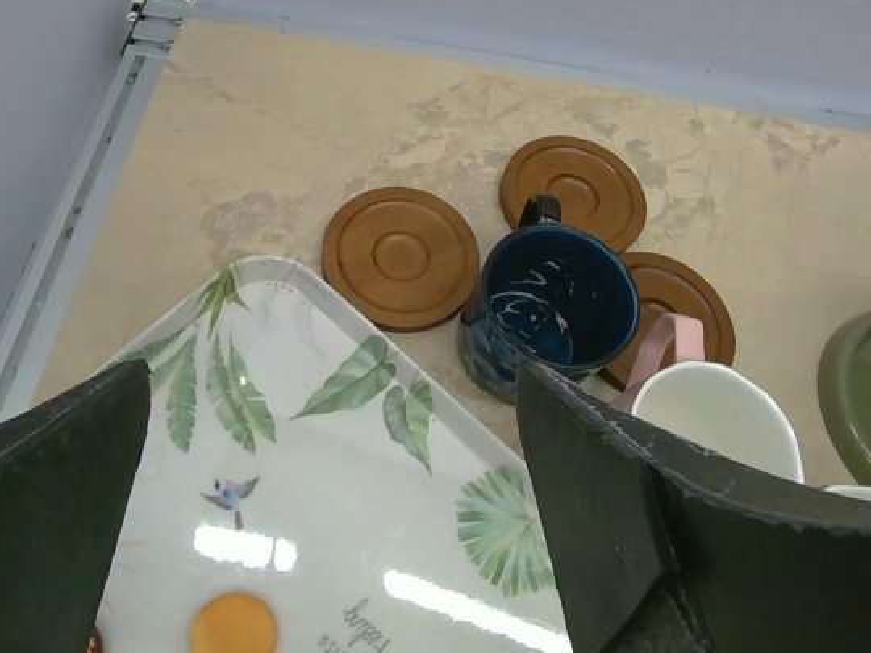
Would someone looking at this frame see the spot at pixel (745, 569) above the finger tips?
No.
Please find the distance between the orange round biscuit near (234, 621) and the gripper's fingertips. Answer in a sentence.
The Euclidean distance from the gripper fingertips to the orange round biscuit near (234, 621) is 24 centimetres.
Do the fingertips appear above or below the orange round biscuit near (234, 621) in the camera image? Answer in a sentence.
The fingertips appear above the orange round biscuit near (234, 621) in the camera image.
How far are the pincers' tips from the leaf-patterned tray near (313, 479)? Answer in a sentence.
From the fingertips, the distance to the leaf-patterned tray near (313, 479) comes to 24 centimetres.
